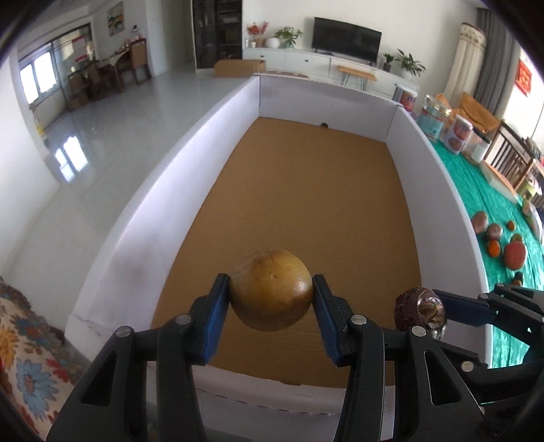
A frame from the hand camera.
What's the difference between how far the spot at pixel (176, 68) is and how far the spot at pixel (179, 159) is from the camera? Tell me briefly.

About 109.2 inches.

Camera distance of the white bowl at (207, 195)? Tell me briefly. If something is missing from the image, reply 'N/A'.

N/A

